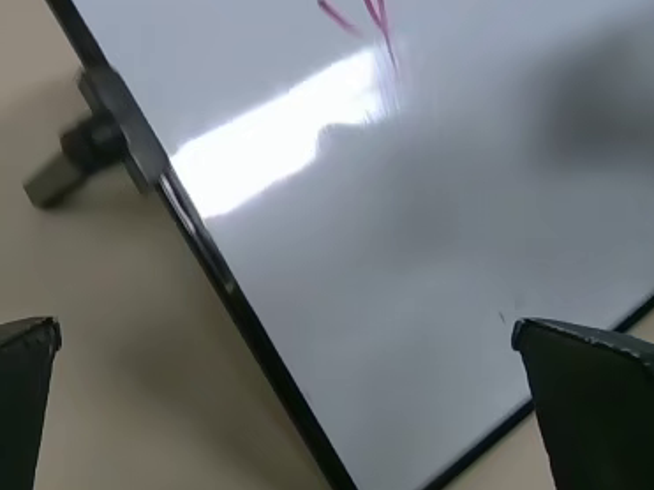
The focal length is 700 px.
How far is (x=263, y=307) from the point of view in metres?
0.178

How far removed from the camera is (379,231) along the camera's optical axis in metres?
0.194

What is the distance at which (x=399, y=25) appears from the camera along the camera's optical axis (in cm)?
20.5

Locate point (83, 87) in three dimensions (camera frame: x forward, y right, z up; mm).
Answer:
(166, -59, 39)

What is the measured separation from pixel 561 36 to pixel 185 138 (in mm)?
123

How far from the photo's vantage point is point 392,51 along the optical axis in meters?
0.203

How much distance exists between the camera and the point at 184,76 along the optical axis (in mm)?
177

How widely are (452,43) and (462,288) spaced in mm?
71

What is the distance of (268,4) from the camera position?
18.9 centimetres

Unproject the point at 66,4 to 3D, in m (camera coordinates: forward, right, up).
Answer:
(0.167, -0.064, 0.060)

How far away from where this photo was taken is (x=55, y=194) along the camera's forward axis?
8.72 inches

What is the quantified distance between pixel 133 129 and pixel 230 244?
0.122 ft

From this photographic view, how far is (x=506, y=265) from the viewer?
209mm

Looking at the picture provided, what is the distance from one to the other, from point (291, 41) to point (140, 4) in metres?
0.041

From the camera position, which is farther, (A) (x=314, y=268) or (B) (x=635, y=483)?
(A) (x=314, y=268)

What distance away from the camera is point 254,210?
0.593 feet

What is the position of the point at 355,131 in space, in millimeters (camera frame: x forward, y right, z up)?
(195, 7, 31)

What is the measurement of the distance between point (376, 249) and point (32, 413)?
122 mm

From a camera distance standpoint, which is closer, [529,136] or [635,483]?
[635,483]

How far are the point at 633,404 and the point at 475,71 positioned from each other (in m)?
0.149
